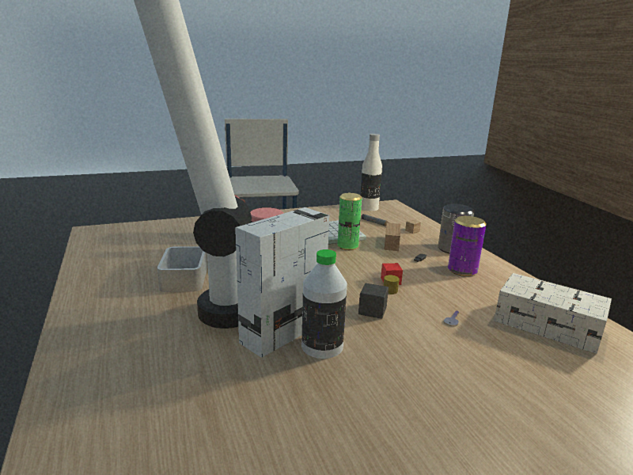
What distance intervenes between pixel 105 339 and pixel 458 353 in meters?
0.580

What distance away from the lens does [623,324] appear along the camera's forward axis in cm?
244.6

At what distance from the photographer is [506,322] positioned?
85.0 cm

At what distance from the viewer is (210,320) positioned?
0.805m

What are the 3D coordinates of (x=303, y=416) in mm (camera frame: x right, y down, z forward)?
(-17, 238, 620)

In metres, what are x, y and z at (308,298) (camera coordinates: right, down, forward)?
(-0.013, 0.094, 0.714)

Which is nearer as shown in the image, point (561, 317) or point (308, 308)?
point (308, 308)

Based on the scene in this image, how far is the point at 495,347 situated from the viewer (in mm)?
786

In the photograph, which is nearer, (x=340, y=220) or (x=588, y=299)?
(x=588, y=299)

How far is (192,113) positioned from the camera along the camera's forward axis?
27.57 inches

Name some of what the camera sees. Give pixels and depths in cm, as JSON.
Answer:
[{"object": "can", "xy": [466, 245], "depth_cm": 100.9}, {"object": "bottle", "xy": [324, 308], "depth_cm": 70.7}, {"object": "tray", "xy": [182, 276], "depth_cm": 91.7}, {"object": "block", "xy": [373, 300], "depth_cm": 84.9}]

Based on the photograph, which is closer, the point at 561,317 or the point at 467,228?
the point at 561,317

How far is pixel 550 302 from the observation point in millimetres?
804

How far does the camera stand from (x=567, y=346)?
0.795 metres

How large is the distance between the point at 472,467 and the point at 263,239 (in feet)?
1.284

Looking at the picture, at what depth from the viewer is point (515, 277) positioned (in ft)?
2.933

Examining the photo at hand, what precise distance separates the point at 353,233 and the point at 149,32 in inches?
25.21

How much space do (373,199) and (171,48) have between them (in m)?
0.878
